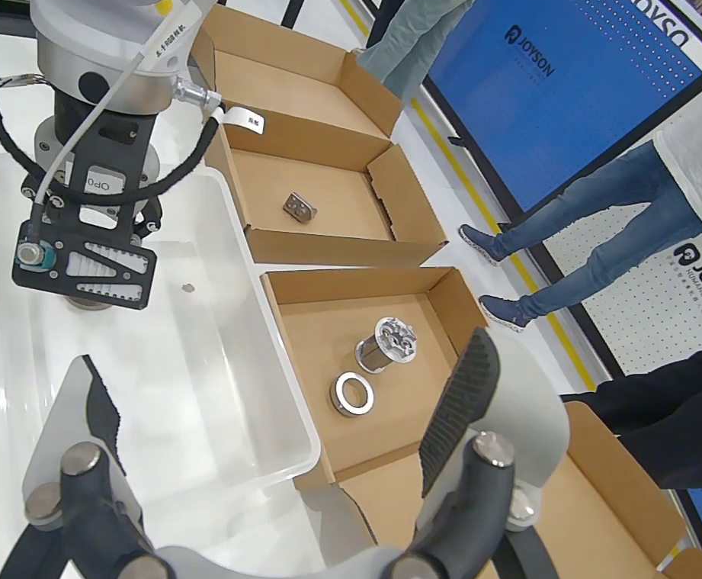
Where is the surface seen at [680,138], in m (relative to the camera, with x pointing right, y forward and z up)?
(1.073, 1.287, 0.490)

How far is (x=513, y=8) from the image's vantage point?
1988 mm

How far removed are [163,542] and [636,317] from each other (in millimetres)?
2068

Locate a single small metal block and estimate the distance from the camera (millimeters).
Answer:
[299, 207], 512 millimeters

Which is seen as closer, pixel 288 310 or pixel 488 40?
pixel 288 310

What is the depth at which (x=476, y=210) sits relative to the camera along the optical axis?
2.169 metres

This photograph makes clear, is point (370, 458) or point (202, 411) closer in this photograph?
point (202, 411)

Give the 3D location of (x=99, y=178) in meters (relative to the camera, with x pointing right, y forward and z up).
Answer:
(-0.136, 0.181, 0.060)

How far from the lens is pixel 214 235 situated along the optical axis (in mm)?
366

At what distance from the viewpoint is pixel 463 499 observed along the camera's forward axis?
7.1 cm

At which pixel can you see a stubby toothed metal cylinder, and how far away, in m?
(386, 346), 0.414 m

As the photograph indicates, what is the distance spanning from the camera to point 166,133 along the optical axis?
1.524 feet

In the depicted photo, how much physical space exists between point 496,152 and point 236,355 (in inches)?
86.19

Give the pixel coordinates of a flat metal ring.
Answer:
(354, 396)

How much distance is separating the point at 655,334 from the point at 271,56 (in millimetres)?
1908

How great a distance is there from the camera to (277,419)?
11.95 inches

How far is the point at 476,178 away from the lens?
2.325 m

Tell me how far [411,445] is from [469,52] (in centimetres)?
239.9

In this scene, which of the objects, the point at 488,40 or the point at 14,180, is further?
the point at 488,40

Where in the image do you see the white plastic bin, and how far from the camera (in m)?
[186, 372], 0.327 m

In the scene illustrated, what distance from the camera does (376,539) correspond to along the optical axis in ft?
0.861
